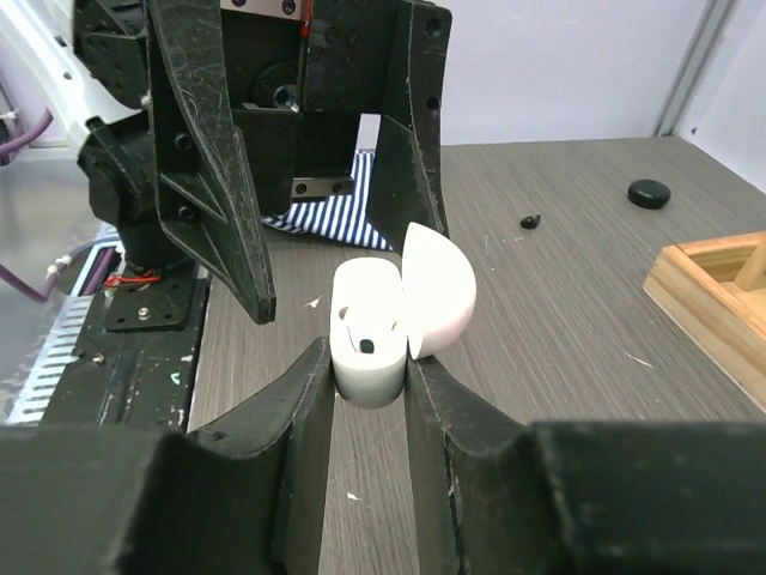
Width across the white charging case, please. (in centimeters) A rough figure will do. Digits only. 5
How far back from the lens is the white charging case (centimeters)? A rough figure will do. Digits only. 13
